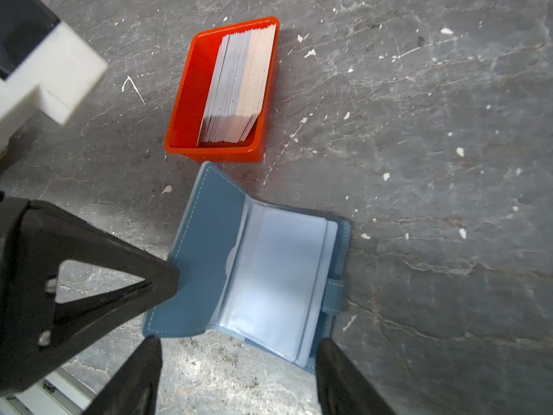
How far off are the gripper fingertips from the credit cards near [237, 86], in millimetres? approximately 195mm
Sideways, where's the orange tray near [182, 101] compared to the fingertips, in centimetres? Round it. left 5cm
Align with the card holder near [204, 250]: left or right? left
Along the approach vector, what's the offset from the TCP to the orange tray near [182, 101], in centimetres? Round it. approximately 21cm
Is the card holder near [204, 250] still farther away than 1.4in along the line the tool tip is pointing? yes
